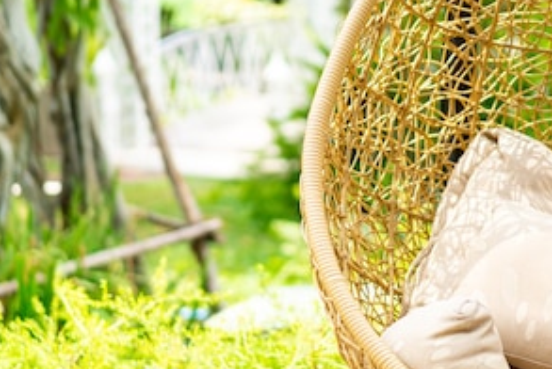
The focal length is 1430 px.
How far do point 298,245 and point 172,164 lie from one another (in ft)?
5.95

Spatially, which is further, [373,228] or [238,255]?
[238,255]

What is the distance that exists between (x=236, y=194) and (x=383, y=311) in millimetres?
4748

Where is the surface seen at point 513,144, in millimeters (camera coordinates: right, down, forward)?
(382, -65, 2283)

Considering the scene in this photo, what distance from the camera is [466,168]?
227 cm

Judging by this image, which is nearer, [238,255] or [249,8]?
[238,255]

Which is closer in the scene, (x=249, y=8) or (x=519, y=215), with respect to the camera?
(x=519, y=215)

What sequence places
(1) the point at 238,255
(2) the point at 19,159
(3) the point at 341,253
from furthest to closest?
(1) the point at 238,255
(2) the point at 19,159
(3) the point at 341,253

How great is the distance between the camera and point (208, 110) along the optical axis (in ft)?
30.8

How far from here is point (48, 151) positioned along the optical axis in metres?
5.72

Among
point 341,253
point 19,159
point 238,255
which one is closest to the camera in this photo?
point 341,253

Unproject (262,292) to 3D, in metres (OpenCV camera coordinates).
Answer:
(-0.02, 0.20, 2.62)

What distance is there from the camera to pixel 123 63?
24.9ft

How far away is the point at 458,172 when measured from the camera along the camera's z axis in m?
2.27

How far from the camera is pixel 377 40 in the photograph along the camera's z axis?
6.99 ft

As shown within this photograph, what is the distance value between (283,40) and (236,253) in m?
4.51

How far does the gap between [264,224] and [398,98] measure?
12.7 ft

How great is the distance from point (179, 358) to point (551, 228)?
640 millimetres

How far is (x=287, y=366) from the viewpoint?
2.37 m

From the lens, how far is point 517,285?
2.03 metres

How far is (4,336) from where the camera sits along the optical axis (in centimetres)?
235

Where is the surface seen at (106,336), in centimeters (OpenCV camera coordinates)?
(-27, 24, 229)

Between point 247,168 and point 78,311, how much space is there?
4168mm
